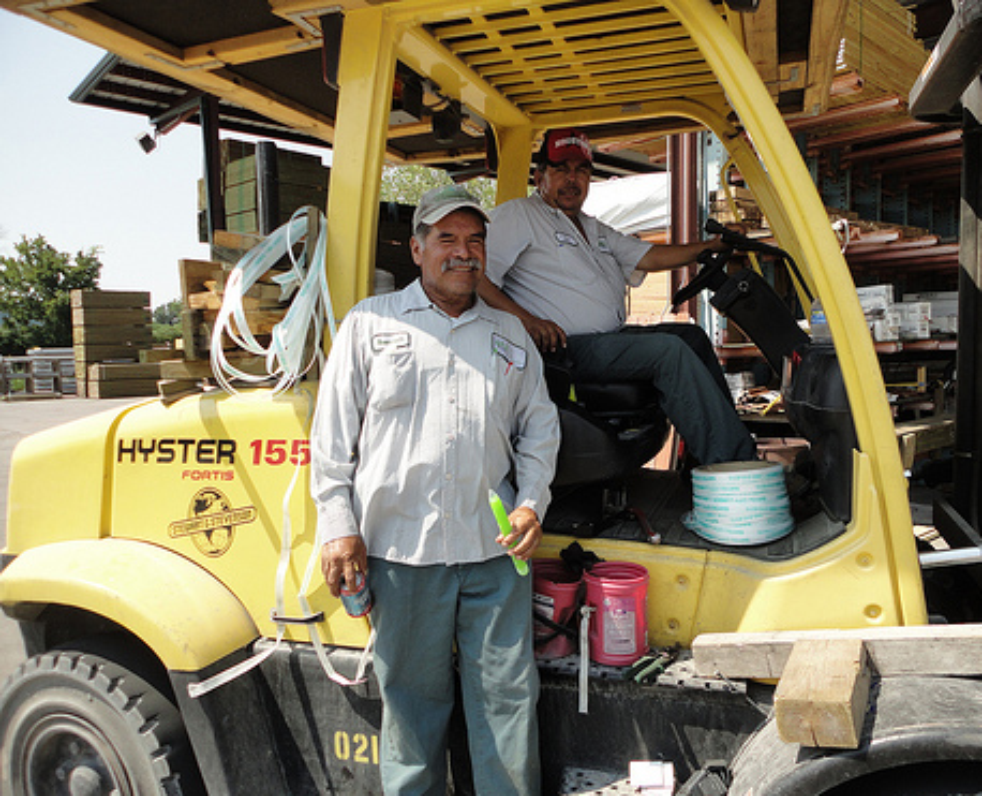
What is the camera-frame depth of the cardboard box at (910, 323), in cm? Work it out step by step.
Edge pixels: (912, 301), (912, 340)
Actual size across the view ~ 27.9 cm
Apparent size = 340 - 301 = 39 px
Focal length ~ 810 px
Distance from the camera = focal length * actual size / apparent size = 810 * 27.9 / 39 = 579.5 cm
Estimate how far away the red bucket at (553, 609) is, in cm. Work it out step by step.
Edge pixels: (556, 558), (556, 659)
Actual size across the view ~ 31.0 cm
Apparent size = 659 - 558 = 101 px
Distance from the camera = focal length * actual size / apparent size = 810 * 31.0 / 101 = 248.6 cm
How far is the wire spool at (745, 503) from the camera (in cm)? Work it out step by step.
Edge pixels: (683, 520), (793, 520)
Actual size across the view ~ 34.0 cm
Apparent size = 793 - 683 = 110 px
Distance from the camera = focal length * actual size / apparent size = 810 * 34.0 / 110 = 250.4 cm
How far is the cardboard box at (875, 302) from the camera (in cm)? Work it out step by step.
Edge pixels: (857, 296), (894, 296)
Actual size across the view ~ 21.8 cm
Apparent size = 894 - 857 = 37 px
Distance from the camera = focal length * actual size / apparent size = 810 * 21.8 / 37 = 477.2 cm
